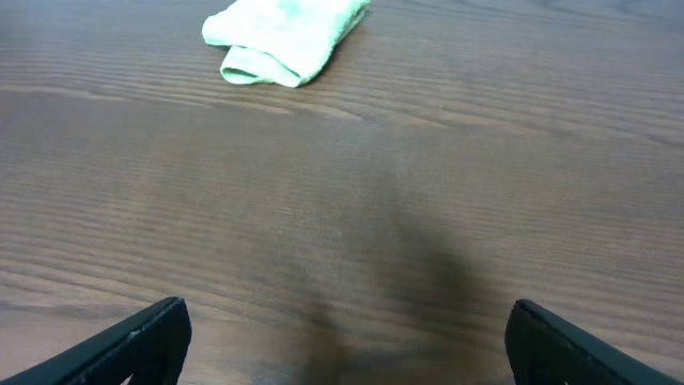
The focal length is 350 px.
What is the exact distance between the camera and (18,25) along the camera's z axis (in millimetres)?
413

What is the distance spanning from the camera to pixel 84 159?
0.28 metres

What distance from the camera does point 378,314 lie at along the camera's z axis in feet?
0.67

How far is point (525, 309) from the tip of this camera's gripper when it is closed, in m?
0.05

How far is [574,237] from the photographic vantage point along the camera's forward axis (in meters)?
0.23

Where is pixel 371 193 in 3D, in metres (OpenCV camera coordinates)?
(0.020, 0.000, 0.255)

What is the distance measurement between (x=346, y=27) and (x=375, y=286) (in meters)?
0.29

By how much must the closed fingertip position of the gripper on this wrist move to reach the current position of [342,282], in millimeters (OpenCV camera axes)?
(0, 22, 119)

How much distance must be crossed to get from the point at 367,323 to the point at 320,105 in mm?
196

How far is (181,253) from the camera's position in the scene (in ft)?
0.75

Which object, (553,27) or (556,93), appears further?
(553,27)

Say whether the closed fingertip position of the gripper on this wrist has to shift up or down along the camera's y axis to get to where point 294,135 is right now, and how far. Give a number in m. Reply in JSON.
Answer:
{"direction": "up", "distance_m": 0.082}

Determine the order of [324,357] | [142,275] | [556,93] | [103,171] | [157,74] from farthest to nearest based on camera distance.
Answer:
[157,74] → [556,93] → [103,171] → [142,275] → [324,357]

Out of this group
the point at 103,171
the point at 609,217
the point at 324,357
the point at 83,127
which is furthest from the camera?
the point at 83,127

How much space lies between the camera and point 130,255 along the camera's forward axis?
0.746ft

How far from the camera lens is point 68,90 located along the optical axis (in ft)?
1.10

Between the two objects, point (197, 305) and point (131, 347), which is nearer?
point (131, 347)

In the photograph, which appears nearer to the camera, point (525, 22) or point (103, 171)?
point (103, 171)

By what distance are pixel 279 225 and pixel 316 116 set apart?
0.11 m

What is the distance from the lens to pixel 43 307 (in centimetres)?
20.8

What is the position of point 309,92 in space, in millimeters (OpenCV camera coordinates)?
(-33, -95, 327)

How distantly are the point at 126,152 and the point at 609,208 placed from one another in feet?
1.22

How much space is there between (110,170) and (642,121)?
447 mm

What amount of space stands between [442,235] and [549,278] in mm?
69

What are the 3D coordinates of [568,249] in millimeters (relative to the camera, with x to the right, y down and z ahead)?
(147, 37, 227)

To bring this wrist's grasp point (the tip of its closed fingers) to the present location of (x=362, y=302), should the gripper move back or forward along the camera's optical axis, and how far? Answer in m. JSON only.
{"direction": "forward", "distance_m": 0.112}

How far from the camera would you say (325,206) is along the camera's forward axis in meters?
0.25
